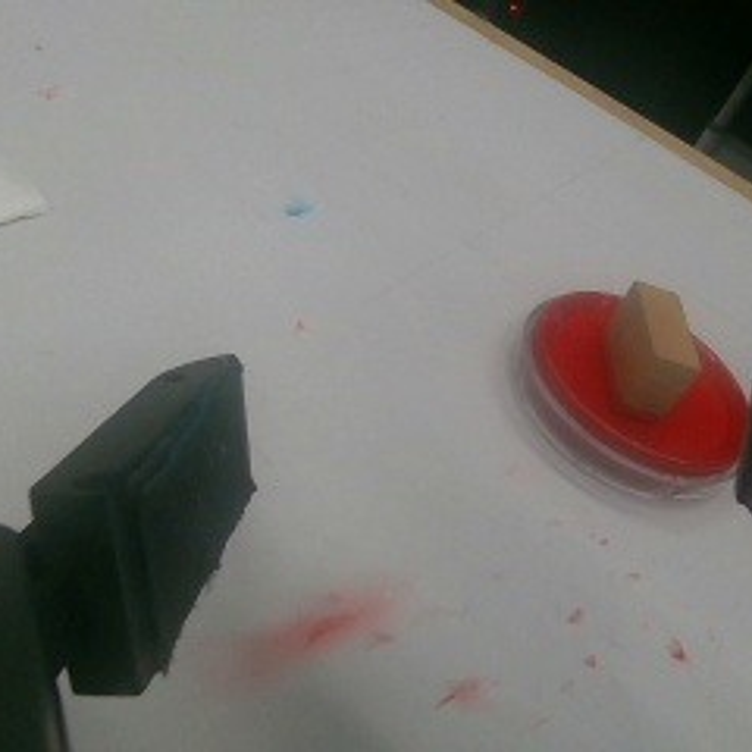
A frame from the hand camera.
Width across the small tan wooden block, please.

24 millimetres

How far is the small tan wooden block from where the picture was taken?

186 millimetres

